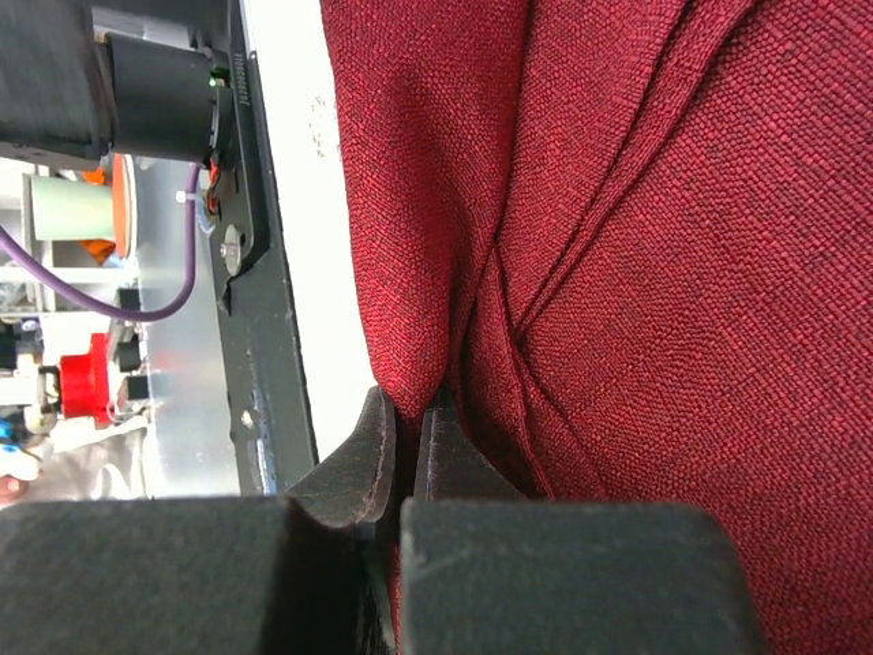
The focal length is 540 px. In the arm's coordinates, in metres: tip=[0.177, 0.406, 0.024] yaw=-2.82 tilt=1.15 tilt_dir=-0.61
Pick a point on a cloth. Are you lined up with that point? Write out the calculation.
Cloth: at (610, 204)
Going straight down, the gripper lands at: (456, 395)
Gap right in the picture: about 0.056 m
Gap up in the picture: about 0.047 m
Picture right, in the arm's axes = (cos(yaw), sin(yaw)) = (cos(-2.82), sin(-2.82)) = (-0.949, -0.316)
Picture up, in the arm's axes = (-sin(yaw), cos(yaw)) = (0.316, -0.949)
Move = gap right * picture right + gap up * picture up = 0.056 * (-0.949, -0.316) + 0.047 * (0.316, -0.949) = (-0.038, -0.062) m
New position = tip + move = (0.177, 0.406) + (-0.038, -0.062) = (0.139, 0.344) m
Length of the move = sqrt((-0.038)^2 + (-0.062)^2) = 0.073 m
Lined up (within 0.02 m)? 0.073 >= 0.02, so no
